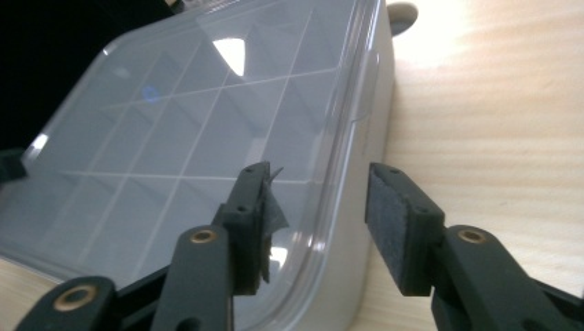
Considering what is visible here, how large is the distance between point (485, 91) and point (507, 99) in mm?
16

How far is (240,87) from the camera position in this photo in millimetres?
227

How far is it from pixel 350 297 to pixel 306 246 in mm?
60

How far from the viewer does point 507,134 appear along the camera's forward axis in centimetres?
19.4

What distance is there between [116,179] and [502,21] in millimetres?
336

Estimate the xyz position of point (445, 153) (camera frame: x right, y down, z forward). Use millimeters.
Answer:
(105, -8, 204)

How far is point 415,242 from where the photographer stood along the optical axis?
7.6cm

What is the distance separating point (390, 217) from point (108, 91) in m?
0.334

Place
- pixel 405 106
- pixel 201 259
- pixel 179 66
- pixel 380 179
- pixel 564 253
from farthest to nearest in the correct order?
pixel 179 66 > pixel 405 106 > pixel 564 253 > pixel 380 179 > pixel 201 259

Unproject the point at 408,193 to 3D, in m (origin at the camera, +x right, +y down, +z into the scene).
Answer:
(0.032, 0.008, 0.083)

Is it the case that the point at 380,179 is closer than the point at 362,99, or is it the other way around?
the point at 380,179

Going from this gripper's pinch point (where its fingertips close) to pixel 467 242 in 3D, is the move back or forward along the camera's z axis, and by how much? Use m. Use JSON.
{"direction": "back", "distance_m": 0.042}

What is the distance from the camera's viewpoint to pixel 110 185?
23.3 cm

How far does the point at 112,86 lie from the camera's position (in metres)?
0.318

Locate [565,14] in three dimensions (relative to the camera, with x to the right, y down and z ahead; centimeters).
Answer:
(20.5, -11.3, 22.4)

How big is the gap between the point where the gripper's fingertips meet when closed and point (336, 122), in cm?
5.1

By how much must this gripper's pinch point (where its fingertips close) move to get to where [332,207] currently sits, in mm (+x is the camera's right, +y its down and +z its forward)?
(9, 12, 20)

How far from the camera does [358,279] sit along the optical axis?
173 mm

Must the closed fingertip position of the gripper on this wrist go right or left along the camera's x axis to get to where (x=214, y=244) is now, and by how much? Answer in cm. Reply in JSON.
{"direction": "left", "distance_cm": 2.7}

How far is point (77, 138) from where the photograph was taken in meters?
0.291

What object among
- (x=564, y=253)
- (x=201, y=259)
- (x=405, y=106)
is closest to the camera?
(x=201, y=259)

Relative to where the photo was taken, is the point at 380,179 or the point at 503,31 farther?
the point at 503,31

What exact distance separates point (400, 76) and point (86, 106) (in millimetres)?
320

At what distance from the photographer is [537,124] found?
19.0cm

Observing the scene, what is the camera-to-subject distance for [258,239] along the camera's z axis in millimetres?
82

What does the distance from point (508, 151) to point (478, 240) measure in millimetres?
152

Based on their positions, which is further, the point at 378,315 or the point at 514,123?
the point at 514,123
